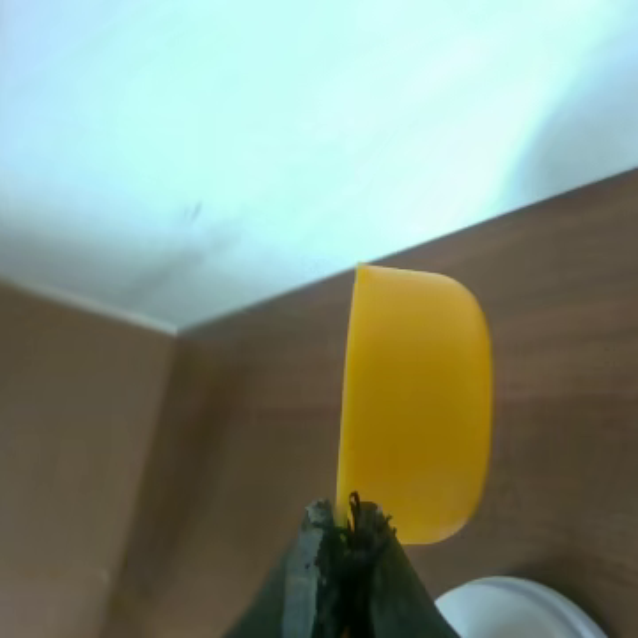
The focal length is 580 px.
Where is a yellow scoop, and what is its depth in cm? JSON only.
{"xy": [415, 435], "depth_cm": 11.3}
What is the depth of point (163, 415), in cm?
95.3
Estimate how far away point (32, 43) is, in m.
0.355
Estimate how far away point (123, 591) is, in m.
0.855
